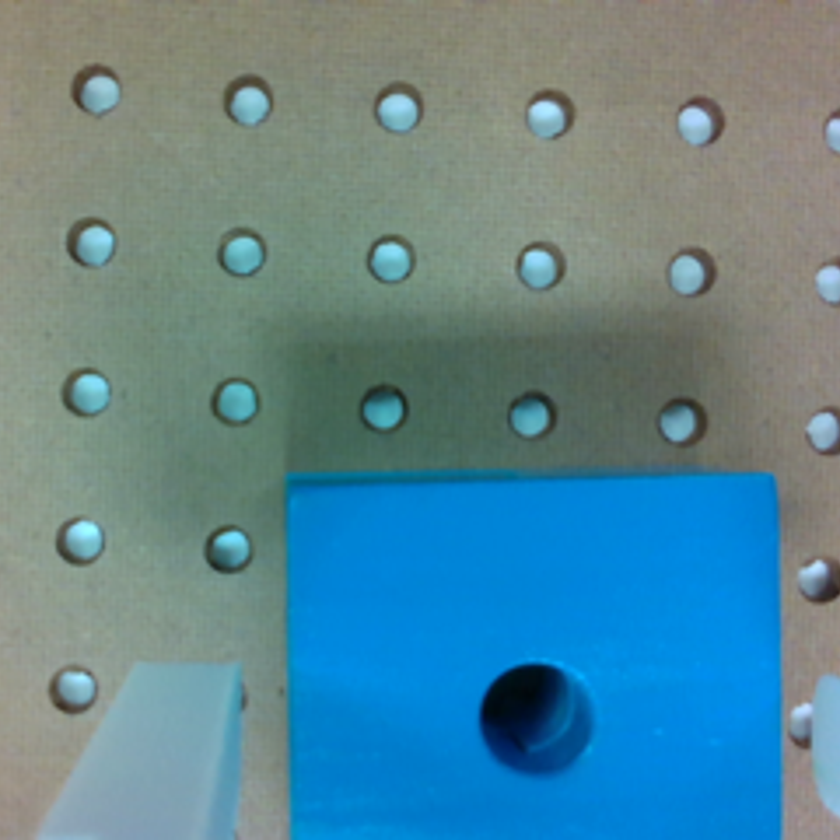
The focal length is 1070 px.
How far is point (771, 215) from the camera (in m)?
0.182
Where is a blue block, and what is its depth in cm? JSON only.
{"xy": [624, 596], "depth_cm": 15.3}
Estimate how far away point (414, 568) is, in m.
0.152
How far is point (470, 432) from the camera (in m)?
0.182
